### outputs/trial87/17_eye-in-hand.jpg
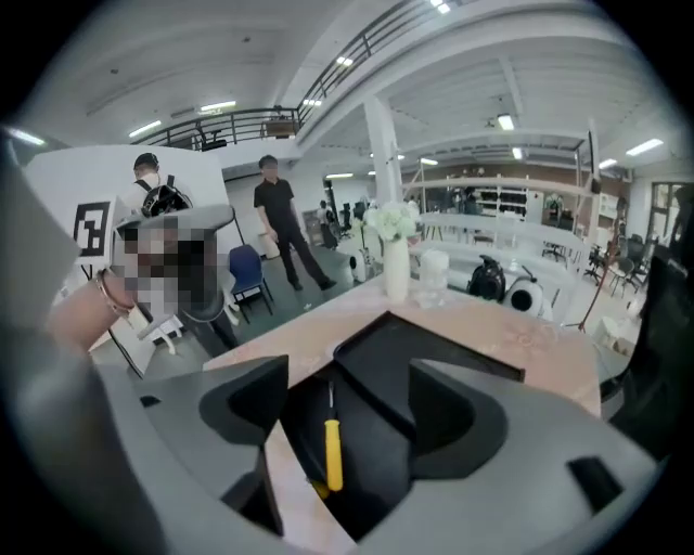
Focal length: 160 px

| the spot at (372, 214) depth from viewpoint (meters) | 0.37 |
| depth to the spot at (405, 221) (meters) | 0.36 |
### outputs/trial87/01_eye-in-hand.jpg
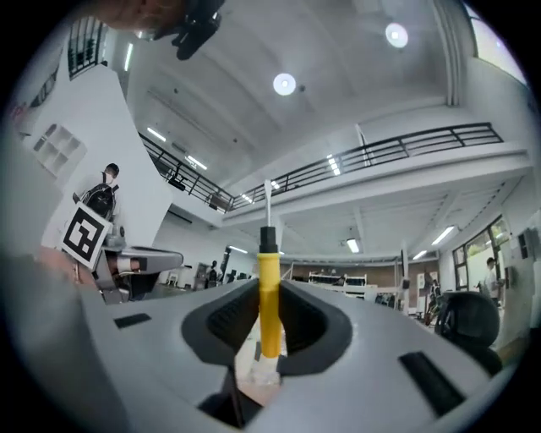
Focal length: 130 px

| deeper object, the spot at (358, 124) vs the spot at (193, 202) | spot at (193, 202) |
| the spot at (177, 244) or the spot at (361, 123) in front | spot at (361, 123) |
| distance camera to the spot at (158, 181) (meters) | 1.67 |
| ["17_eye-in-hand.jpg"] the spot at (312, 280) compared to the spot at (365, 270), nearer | spot at (365, 270) |
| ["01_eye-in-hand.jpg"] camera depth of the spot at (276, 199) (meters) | 2.73 |
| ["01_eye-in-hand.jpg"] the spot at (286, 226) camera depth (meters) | 3.84 |
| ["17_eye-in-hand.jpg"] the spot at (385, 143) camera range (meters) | 1.60 |
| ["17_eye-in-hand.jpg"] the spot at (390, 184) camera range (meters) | 1.82 |
